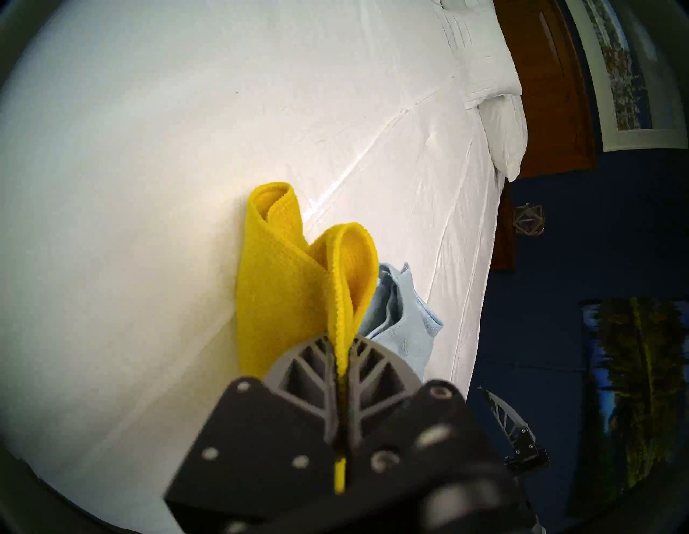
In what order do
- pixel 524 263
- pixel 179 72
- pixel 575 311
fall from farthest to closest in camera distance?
pixel 524 263 → pixel 575 311 → pixel 179 72

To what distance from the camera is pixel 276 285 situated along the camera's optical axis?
12.5 centimetres

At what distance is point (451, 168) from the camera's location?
0.610m

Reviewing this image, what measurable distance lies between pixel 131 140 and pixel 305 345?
119 millimetres

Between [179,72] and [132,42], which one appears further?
[179,72]

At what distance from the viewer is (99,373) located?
8.7 cm

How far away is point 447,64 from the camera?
2.304ft

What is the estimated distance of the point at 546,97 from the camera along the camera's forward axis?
1.258 meters

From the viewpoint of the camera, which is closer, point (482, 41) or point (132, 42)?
point (132, 42)

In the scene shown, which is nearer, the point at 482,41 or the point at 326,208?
the point at 326,208

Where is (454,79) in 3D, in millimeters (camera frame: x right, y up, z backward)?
(353, 587, -744)

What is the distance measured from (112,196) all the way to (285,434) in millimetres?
114

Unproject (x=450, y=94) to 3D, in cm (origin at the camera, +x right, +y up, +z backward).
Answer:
(30.7, 48.6, -68.3)

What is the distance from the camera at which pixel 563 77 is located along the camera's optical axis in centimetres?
112.6

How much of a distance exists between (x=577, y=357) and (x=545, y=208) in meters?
1.027

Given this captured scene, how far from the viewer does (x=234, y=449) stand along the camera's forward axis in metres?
0.055

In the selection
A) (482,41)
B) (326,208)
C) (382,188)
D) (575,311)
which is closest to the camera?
(326,208)

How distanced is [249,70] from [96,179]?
123 mm

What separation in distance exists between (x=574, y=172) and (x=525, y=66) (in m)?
0.767

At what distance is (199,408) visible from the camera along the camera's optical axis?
120 mm

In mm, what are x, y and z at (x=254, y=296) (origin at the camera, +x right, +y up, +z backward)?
(-44, -16, -130)

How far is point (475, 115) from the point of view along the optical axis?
0.932 meters

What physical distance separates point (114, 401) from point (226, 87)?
0.173 metres
